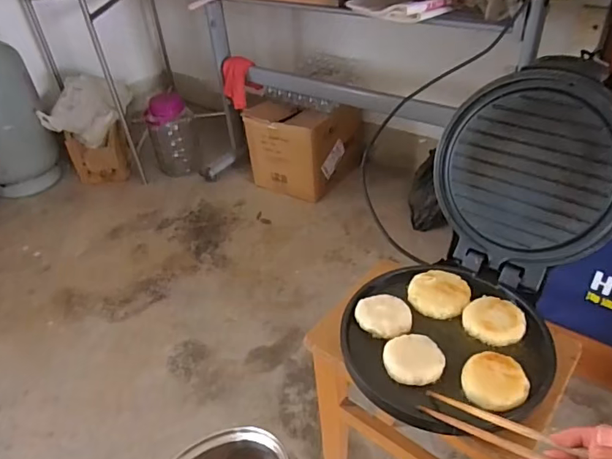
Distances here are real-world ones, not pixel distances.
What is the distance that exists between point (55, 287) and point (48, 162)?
2.272ft

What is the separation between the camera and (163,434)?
1.04m

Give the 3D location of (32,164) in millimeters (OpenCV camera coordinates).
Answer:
(-1051, -249, 1873)

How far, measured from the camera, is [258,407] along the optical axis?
3.539 ft

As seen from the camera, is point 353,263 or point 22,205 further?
point 22,205

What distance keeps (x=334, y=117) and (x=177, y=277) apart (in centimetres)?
73.8

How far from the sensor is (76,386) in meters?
1.15

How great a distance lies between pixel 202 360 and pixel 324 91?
968 millimetres

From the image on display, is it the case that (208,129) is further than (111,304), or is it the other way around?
(208,129)

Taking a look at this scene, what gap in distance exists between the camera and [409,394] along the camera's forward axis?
1.826ft

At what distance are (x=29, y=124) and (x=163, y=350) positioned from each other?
112.8 cm

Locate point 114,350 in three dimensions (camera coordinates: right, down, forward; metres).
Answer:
(-0.486, 0.306, 1.229)

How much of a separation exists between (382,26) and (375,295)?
1.28 meters

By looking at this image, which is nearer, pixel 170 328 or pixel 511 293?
pixel 511 293

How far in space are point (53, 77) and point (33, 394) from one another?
1454 millimetres

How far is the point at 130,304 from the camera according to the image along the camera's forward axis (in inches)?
54.00

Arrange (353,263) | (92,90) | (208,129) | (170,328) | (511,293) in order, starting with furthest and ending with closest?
(208,129) → (92,90) → (353,263) → (170,328) → (511,293)

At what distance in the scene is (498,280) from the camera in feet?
2.21

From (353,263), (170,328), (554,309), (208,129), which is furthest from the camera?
(208,129)

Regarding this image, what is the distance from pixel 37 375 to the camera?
1.18 meters

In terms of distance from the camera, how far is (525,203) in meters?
0.64

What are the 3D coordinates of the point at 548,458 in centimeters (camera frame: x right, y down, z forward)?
(19.8, 18.7, 39.5)

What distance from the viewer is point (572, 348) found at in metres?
0.64
